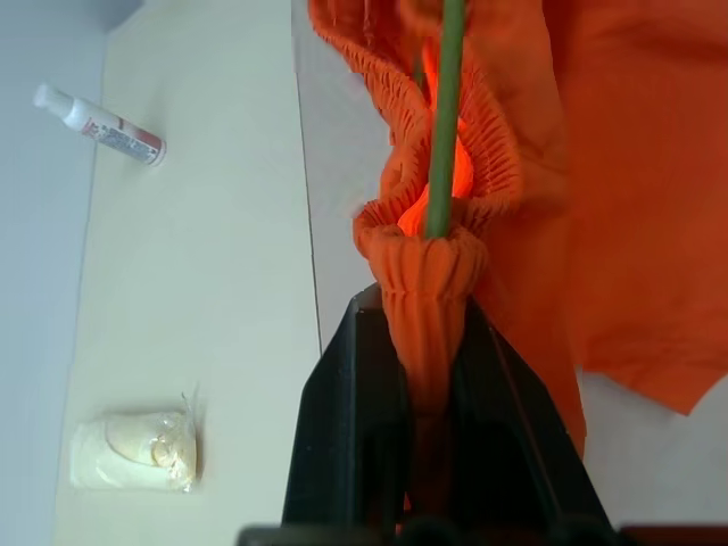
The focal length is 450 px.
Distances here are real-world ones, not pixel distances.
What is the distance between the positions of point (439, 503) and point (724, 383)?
0.219 metres

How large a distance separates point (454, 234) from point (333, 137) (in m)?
0.362

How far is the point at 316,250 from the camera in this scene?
387mm

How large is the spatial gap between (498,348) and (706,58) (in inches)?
9.57

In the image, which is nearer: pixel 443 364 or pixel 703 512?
pixel 443 364

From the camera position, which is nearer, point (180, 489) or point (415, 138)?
point (415, 138)

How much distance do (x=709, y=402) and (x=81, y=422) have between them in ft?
2.012

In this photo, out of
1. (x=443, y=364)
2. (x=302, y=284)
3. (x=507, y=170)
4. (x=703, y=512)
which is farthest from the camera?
(x=302, y=284)

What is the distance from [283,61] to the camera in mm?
480

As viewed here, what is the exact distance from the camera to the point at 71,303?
1.921 feet

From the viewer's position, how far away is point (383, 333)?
6.7 cm

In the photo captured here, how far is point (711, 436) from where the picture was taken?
216mm

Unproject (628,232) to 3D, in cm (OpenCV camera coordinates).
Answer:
(13.4, -2.1, 22.4)

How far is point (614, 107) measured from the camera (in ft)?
0.769

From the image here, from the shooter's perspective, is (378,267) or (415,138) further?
(415,138)

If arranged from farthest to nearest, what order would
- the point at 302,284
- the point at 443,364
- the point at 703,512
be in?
the point at 302,284, the point at 703,512, the point at 443,364

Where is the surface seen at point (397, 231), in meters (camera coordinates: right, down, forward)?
(0.005, -0.006, 0.068)

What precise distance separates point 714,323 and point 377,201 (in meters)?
0.201

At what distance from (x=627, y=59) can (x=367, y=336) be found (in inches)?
9.75

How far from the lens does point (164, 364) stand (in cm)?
46.7

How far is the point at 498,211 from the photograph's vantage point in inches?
3.47

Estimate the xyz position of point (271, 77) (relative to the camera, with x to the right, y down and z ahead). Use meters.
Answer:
(-0.099, -0.214, 0.486)

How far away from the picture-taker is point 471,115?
3.89 inches
